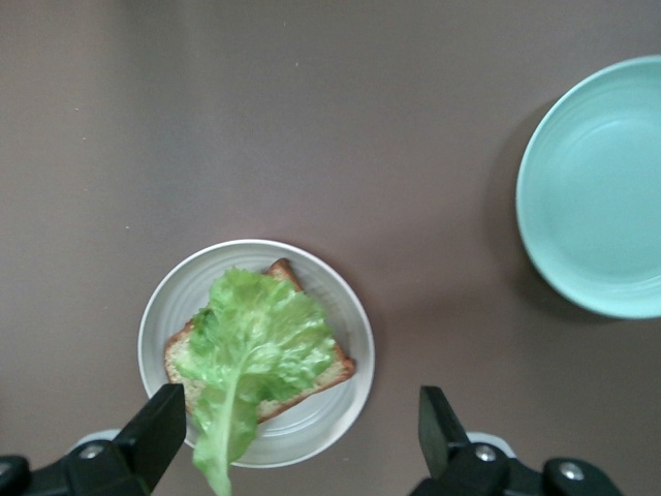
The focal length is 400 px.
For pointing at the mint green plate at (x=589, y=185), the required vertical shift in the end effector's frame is up.
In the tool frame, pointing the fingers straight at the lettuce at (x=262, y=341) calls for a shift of 4.3 cm to the left and 2.9 cm down.
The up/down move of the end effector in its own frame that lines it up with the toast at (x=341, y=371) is 6.2 cm down.
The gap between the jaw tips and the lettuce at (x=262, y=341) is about 15.6 cm.
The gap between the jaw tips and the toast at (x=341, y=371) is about 17.7 cm.
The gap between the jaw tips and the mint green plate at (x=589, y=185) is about 29.7 cm.
